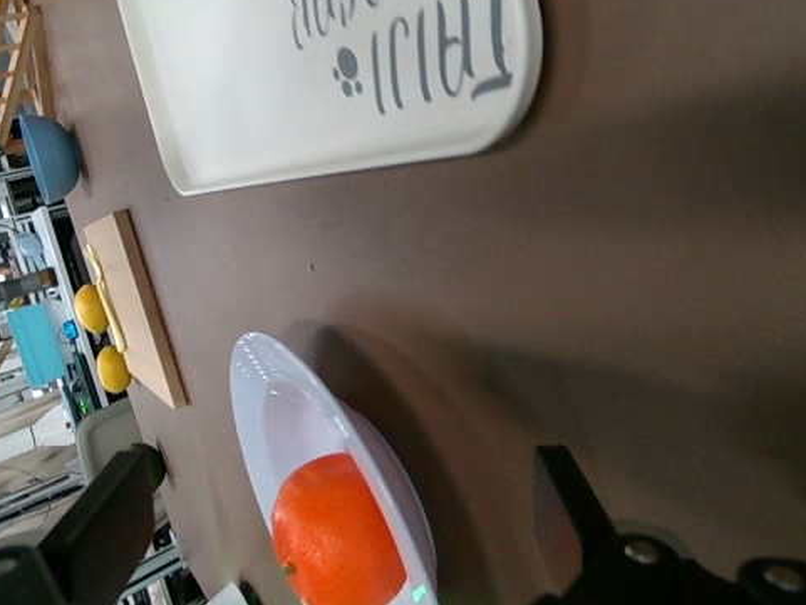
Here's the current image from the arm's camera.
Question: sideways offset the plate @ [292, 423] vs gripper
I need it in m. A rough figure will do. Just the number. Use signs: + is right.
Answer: -0.04

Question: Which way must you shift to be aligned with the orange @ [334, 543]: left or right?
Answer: left

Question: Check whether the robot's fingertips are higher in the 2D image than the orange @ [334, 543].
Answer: yes

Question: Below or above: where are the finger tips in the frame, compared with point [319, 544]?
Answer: above

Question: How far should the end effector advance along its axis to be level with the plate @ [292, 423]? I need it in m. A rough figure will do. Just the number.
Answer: 0.21

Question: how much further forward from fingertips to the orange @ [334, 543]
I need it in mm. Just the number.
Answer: 114

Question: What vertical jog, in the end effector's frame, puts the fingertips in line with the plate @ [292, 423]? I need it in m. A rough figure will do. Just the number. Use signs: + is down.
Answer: 0.09

